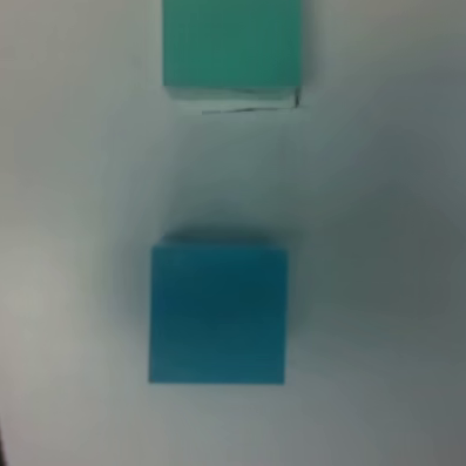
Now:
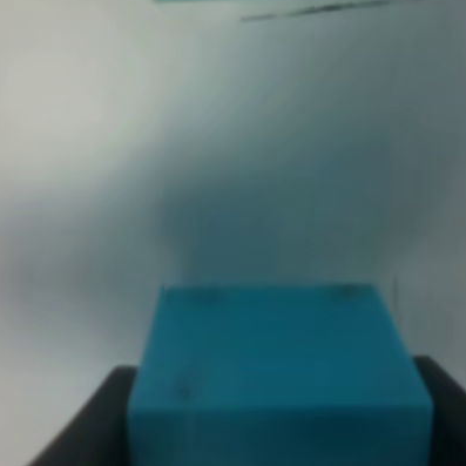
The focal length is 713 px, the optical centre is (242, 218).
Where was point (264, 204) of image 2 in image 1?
[208, 227]
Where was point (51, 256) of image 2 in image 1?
[77, 253]
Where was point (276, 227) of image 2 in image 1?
[215, 241]
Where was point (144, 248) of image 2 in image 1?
[135, 251]
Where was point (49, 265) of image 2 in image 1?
[76, 259]
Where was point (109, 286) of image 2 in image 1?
[111, 275]
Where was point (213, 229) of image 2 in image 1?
[177, 241]
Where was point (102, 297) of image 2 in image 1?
[106, 282]
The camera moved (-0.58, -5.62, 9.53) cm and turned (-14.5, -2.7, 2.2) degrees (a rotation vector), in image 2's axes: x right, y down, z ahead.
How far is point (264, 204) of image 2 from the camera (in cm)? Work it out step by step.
In image 1: (208, 227)
Lens distortion: small
With the camera's turn undone = (208, 227) rotated by (14.5, 2.7, -2.2) degrees = (238, 44)
Disparity in y = 44 - 204 = -160 px
Pixels from centre = 44 - 218 = -174 px
Depth = (focal length × move down - pixels from centre × move ahead) / disparity = (713 × (-5.62) - (-174) × 9.53) / (-160) = (-4007.06 - (-1658.22)) / (-160) = -2348.84 / (-160) = 14.7 cm
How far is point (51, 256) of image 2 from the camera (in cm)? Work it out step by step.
In image 1: (77, 253)
Lens distortion: small
With the camera's turn undone = (77, 253) rotated by (14.5, 2.7, -2.2) degrees = (107, 77)
Disparity in y = 77 - 256 = -179 px
Pixels from centre = 77 - 218 = -141 px
Depth = (focal length × move down - pixels from centre × move ahead) / disparity = (713 × (-5.62) - (-141) × 9.53) / (-179) = (-4007.06 - (-1343.73)) / (-179) = -2663.33 / (-179) = 14.9 cm
